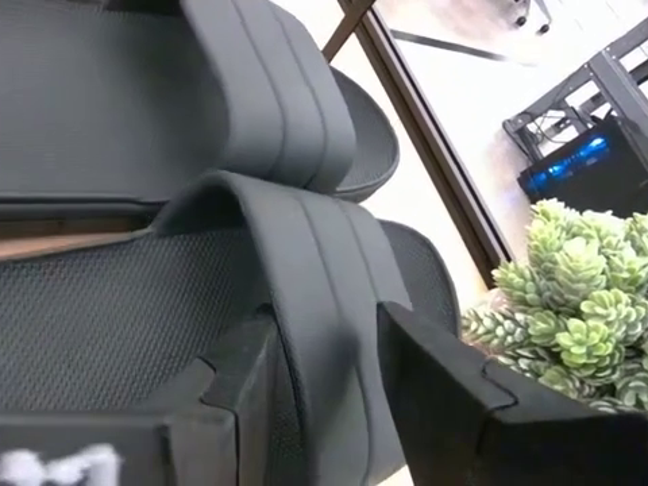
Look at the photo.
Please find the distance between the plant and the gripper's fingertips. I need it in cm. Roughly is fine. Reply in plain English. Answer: The straight-line distance between the gripper tips and the plant is 12cm.
